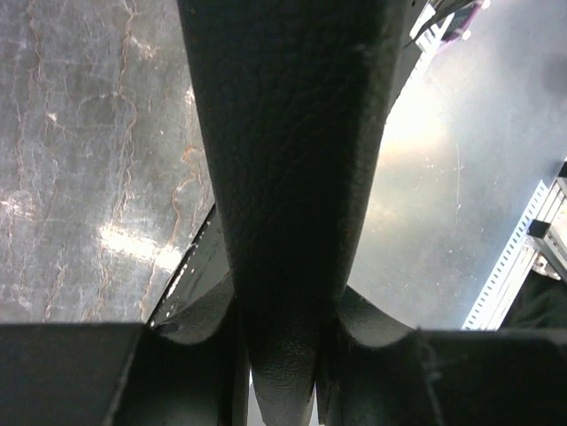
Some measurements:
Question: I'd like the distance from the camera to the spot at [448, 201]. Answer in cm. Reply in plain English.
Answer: Looking through the camera, the spot at [448, 201] is about 44.8 cm away.

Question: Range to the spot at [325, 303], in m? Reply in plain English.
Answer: Measured from the camera, the spot at [325, 303] is 0.078 m away.

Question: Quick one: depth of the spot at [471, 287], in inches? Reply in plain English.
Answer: Seen from the camera, the spot at [471, 287] lies at a depth of 21.1 in.

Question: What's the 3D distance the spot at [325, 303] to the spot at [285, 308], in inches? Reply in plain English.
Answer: The 3D distance between the spot at [325, 303] and the spot at [285, 308] comes to 0.4 in.

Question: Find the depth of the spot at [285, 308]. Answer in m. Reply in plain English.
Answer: The camera sees the spot at [285, 308] at a depth of 0.078 m.

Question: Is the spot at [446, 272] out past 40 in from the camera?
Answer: no

